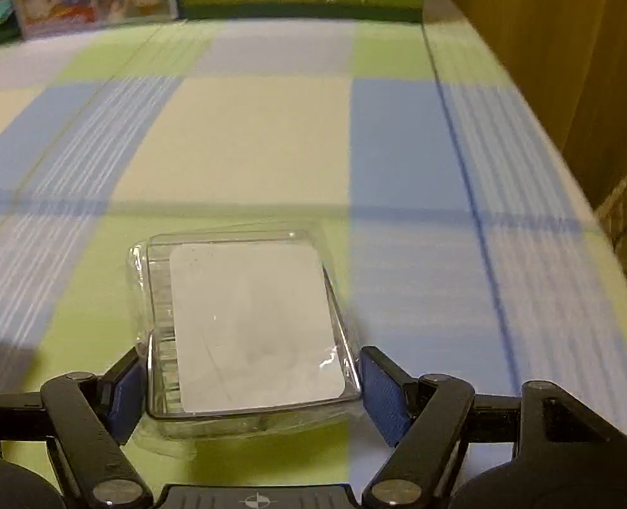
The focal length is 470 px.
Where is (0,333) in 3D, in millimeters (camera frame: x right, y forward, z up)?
(-159, 204, -43)

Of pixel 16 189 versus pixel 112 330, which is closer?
pixel 112 330

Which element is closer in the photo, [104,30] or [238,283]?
[238,283]

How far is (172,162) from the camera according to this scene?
30.3 centimetres

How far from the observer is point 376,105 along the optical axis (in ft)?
1.160

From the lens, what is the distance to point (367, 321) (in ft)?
0.720

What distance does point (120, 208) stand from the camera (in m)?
0.272

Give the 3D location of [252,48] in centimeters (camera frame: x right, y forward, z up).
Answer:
(-5.6, 43.1, 20.1)

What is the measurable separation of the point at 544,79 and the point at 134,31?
60.8 centimetres

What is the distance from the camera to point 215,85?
37.7 centimetres

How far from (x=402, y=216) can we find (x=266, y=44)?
0.267 meters

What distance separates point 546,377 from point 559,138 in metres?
0.687

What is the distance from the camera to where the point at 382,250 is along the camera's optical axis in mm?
251

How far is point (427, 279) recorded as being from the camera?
0.780 ft

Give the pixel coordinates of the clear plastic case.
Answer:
(252,329)

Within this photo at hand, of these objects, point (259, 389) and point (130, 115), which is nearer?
point (259, 389)

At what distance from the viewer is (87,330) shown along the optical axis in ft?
0.688

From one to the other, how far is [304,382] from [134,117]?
29.5cm
